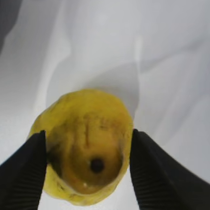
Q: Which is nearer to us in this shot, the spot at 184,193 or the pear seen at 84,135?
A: the spot at 184,193
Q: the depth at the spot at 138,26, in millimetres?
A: approximately 171 mm
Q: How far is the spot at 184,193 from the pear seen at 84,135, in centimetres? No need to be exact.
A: approximately 6 cm
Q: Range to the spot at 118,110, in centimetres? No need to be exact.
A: approximately 15 cm
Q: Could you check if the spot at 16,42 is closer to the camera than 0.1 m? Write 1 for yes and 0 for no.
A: 0
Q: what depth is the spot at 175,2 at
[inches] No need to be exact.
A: approximately 7 in
